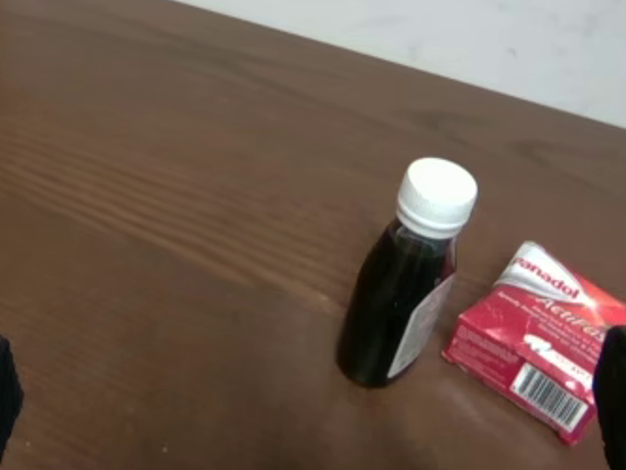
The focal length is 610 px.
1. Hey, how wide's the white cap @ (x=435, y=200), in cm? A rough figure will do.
3 cm or so.
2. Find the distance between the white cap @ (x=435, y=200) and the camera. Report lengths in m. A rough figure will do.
0.24 m from the camera.
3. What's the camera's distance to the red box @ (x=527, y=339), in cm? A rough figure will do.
I'd estimate 29 cm.
